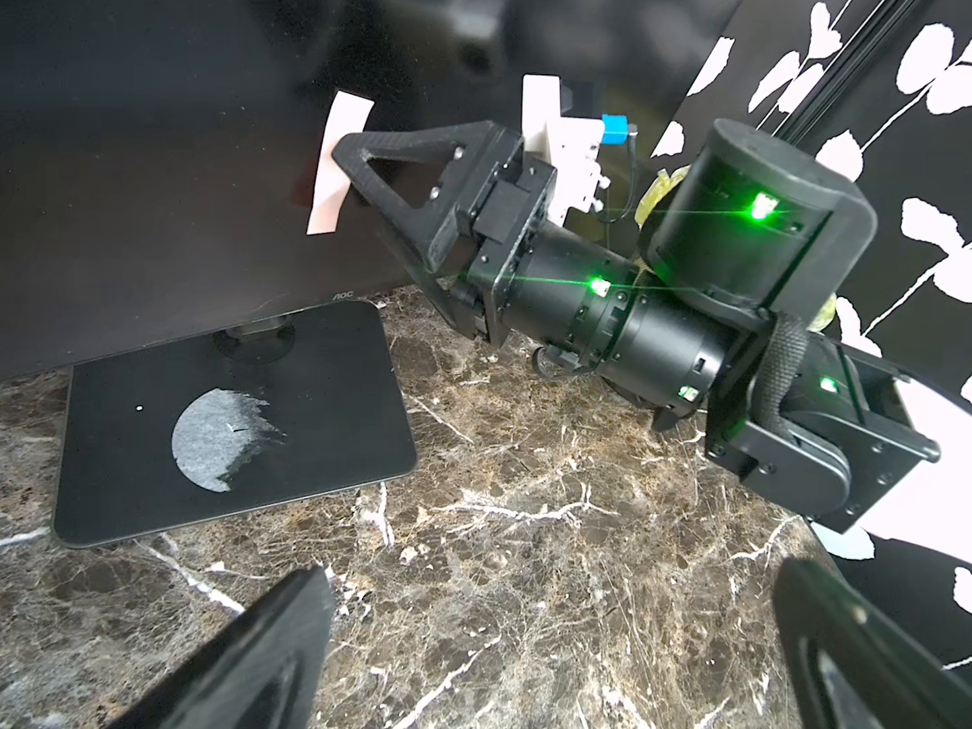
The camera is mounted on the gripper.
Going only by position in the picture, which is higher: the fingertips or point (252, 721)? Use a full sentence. In the picture, the fingertips appear higher than point (252, 721).
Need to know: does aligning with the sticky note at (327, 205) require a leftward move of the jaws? yes
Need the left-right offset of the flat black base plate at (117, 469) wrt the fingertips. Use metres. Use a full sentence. Laterally, the flat black base plate at (117, 469) lies away from the gripper tips by 0.320 metres left.
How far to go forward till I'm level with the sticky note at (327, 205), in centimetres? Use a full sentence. Along the gripper's pointing direction, the sticky note at (327, 205) lies ahead of the fingertips by 20.1 centimetres.
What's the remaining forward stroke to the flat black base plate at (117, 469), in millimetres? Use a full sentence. Looking down the gripper's axis, the fingertips are behind the flat black base plate at (117, 469) by 196 millimetres.
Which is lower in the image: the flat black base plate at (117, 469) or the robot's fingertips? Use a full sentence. The robot's fingertips are lower in the image.
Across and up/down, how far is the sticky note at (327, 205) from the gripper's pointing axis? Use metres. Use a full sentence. It's 0.125 metres left and 0.030 metres up in the gripper's frame.
